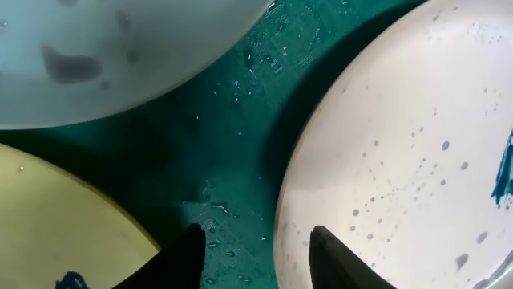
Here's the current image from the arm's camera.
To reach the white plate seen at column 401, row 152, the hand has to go right.
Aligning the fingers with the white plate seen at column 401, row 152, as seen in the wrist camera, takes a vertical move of 0.6 inches up.
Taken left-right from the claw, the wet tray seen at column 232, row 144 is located 0.4 inches left.
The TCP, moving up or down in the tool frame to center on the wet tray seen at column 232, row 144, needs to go 1.0 inches up.
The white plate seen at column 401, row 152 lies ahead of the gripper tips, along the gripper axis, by 1.4 inches.
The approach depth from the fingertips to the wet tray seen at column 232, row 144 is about 1.0 inches.
